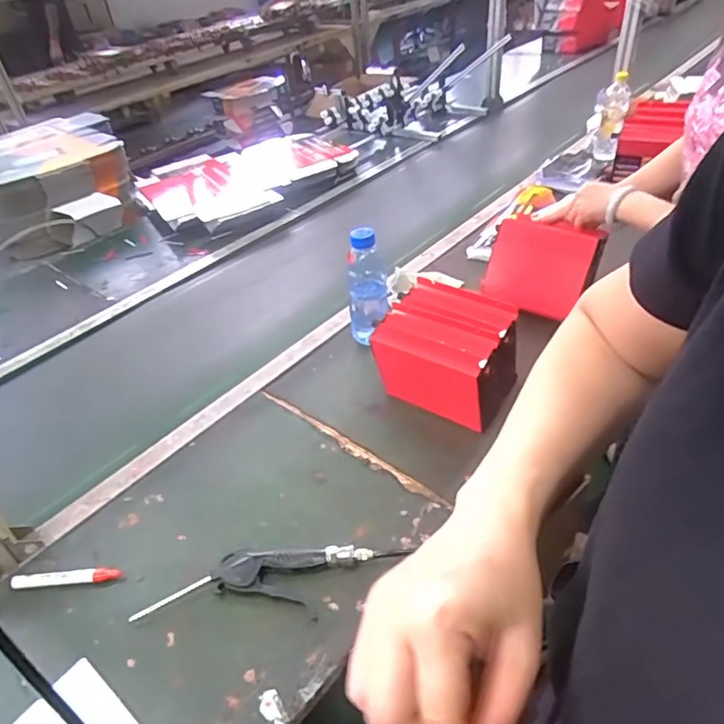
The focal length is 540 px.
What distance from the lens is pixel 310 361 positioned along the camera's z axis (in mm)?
919

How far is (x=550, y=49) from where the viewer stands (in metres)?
2.11

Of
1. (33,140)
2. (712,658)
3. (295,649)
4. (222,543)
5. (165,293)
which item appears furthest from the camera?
(33,140)

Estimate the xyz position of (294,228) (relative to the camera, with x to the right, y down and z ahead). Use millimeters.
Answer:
(-163, -321, 1280)

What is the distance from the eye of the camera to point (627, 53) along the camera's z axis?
1.38 m

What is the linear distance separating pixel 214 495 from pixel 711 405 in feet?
2.08

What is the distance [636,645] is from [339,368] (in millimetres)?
726

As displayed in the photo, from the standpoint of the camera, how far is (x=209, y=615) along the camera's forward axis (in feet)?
1.97

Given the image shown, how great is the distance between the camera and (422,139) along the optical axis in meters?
1.70

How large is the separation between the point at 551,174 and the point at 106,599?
1267 mm

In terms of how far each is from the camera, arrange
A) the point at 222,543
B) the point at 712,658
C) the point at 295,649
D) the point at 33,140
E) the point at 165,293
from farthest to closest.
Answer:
1. the point at 33,140
2. the point at 165,293
3. the point at 222,543
4. the point at 295,649
5. the point at 712,658

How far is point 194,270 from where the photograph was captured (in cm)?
116.9

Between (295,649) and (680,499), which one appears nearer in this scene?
(680,499)

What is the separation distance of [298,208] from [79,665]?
109.8cm

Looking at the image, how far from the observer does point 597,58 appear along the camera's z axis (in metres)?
2.02

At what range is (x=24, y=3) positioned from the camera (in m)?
2.06

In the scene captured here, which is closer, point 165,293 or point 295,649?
point 295,649

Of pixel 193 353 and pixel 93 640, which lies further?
pixel 193 353

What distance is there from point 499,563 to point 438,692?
0.214ft

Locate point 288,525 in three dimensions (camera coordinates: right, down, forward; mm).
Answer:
(-93, 206, 679)

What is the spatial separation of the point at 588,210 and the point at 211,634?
76.6 centimetres

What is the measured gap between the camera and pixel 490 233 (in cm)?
116.3

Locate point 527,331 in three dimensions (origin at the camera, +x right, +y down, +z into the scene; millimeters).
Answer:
(272, -50, 895)
